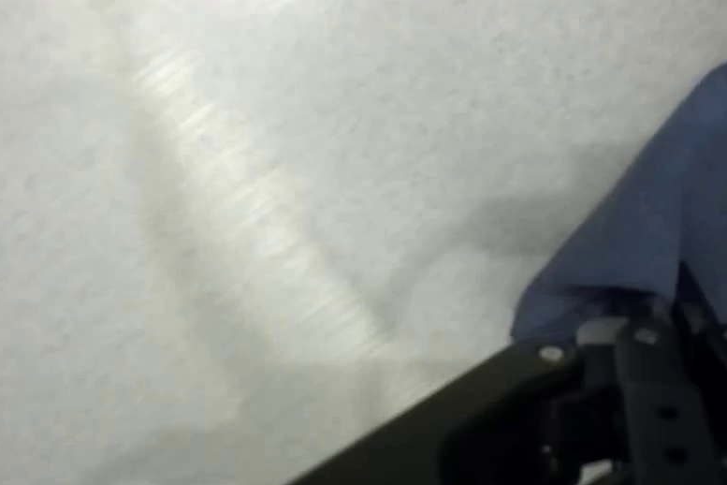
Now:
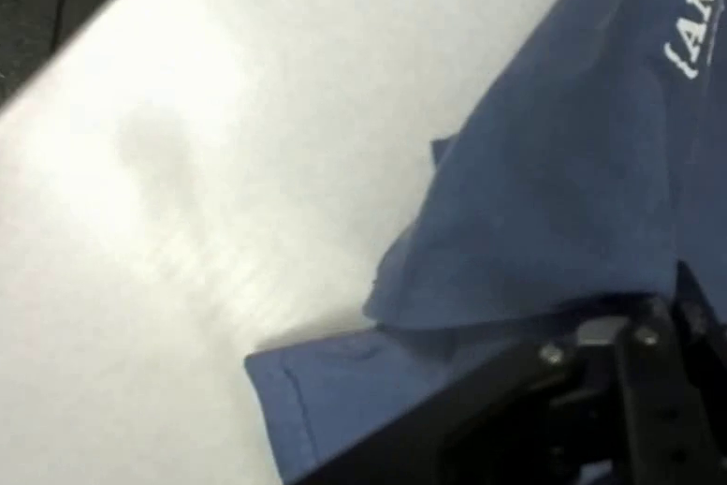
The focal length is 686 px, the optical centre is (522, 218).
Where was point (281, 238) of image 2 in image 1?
[306, 213]
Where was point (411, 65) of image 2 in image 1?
[539, 8]
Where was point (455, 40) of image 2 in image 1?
out of view
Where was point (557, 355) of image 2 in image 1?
on the gripper
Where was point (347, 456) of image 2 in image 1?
on the gripper
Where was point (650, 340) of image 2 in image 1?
on the gripper
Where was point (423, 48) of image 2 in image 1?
out of view
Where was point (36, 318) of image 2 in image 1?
out of view
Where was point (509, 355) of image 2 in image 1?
on the gripper
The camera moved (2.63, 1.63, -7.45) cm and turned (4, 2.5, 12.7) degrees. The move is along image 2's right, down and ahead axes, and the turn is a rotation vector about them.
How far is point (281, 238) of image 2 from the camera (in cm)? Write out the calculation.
In image 1: (306, 213)
Lens distortion: small
Without the rotation = (306, 213) rotated by (-4, -2.5, -12.7) degrees = (281, 313)
Parallax in y = 313 - 238 = 75 px
Pixels from centre = 313 - 218 = 95 px
Depth = (focal length × move down - pixels from centre × move ahead) / parallax = (686 × 1.63 - 95 × (-7.45)) / 75 = (1118.18 - (-707.75)) / 75 = 1825.93 / 75 = 24.3 cm
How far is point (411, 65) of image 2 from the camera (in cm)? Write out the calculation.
In image 1: (539, 8)
Lens distortion: small
Without the rotation = (539, 8) rotated by (-4, -2.5, -12.7) degrees = (469, 63)
Parallax in x = 469 - 411 = 58 px
Pixels from centre = 469 - 522 = -53 px
Depth = (focal length × move right - pixels from centre × move ahead) / parallax = (686 × 2.63 - (-53) × (-7.45)) / 58 = (1804.18 - 394.85) / 58 = 1409.33 / 58 = 24.3 cm
